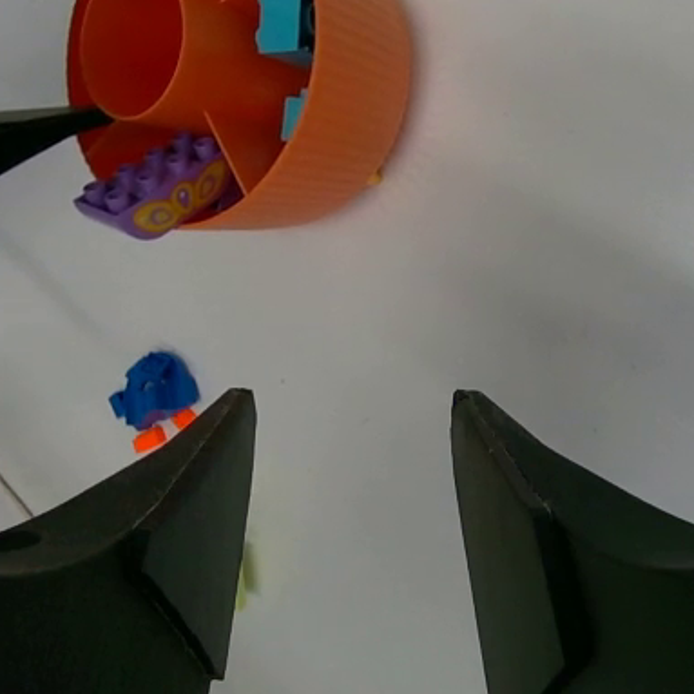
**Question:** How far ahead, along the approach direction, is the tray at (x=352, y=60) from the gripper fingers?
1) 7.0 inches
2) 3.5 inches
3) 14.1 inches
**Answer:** 1) 7.0 inches

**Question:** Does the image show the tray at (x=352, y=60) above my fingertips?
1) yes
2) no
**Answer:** 1) yes

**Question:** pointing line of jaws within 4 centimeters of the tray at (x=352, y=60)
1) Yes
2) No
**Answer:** 1) Yes

